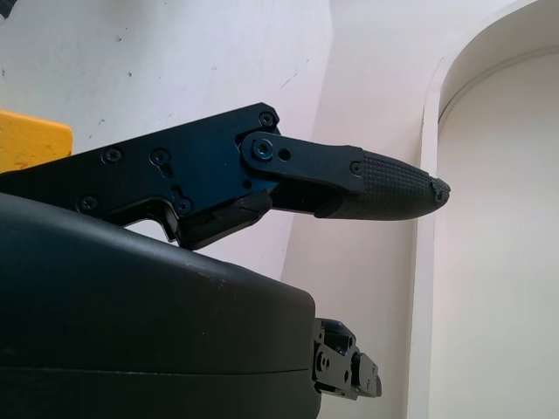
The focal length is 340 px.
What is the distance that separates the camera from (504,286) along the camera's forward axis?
68.5 centimetres

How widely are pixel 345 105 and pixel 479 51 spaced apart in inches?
14.96

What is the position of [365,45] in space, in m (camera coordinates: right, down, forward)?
(0.217, -0.455, 0.942)

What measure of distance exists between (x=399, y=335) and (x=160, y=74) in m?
0.619

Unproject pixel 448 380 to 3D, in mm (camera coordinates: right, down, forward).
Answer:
(304, 319, 639)

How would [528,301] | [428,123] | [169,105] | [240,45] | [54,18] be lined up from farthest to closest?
[428,123] → [528,301] → [240,45] → [169,105] → [54,18]

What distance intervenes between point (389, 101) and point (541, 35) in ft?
1.328

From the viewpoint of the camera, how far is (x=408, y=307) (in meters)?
0.689

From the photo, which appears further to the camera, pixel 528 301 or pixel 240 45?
pixel 528 301

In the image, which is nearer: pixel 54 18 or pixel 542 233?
pixel 54 18

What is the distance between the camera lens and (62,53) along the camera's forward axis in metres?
0.220

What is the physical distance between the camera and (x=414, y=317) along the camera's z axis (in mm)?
605

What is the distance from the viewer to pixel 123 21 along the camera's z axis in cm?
26.3

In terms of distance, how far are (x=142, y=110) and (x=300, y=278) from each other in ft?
1.692

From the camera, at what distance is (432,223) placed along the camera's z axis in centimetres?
68.0

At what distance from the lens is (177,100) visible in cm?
33.6

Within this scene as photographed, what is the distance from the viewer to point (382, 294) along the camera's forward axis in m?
0.705

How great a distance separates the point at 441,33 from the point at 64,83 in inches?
40.05

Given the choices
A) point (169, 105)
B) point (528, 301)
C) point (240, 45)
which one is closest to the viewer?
point (169, 105)

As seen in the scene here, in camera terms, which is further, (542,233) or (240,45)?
(542,233)

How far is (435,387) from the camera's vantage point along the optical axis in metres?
0.640

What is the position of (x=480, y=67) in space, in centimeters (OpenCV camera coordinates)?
(52.7, -38.8, 92.5)

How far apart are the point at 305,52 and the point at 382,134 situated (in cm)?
28.7
